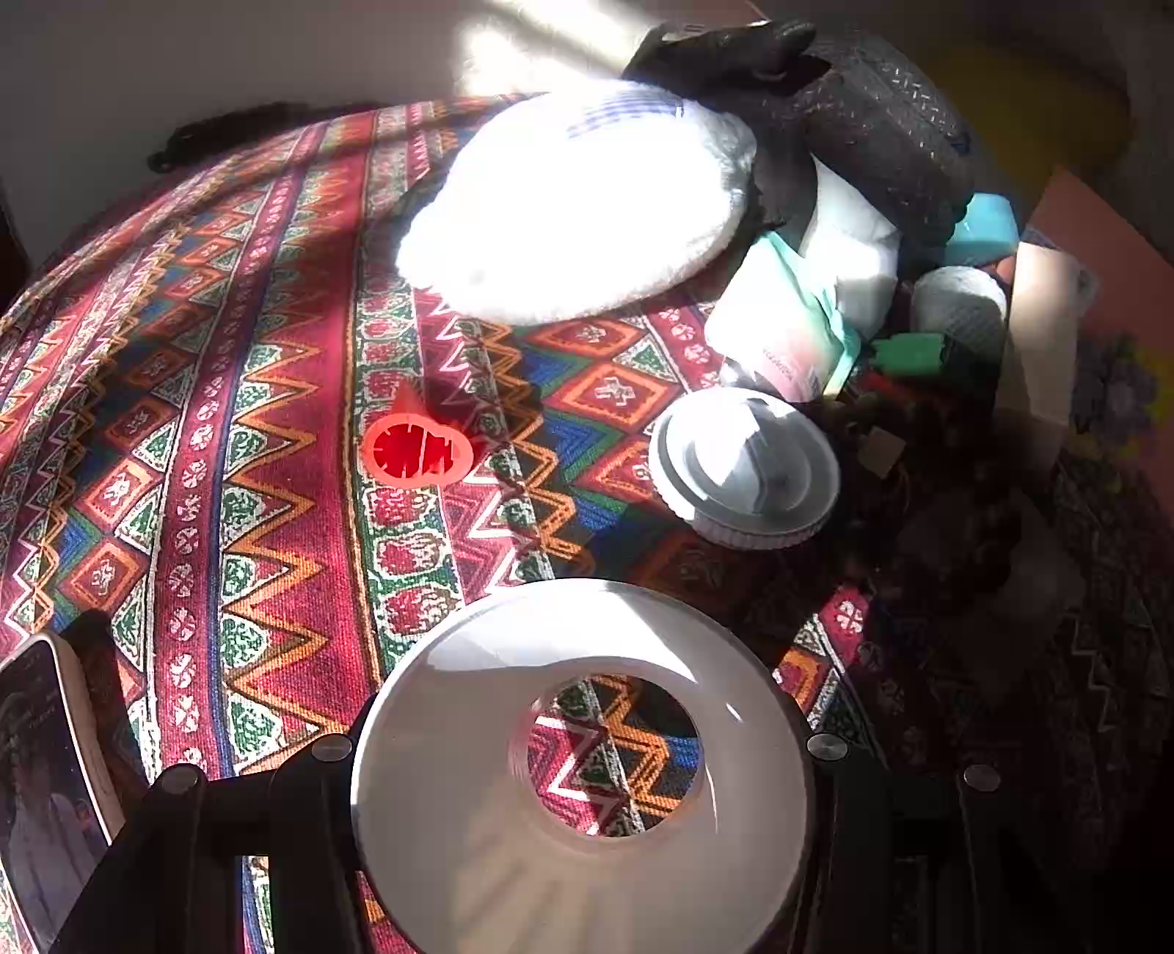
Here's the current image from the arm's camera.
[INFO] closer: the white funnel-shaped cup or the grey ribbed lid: The white funnel-shaped cup
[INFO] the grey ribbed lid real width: 6.1 cm
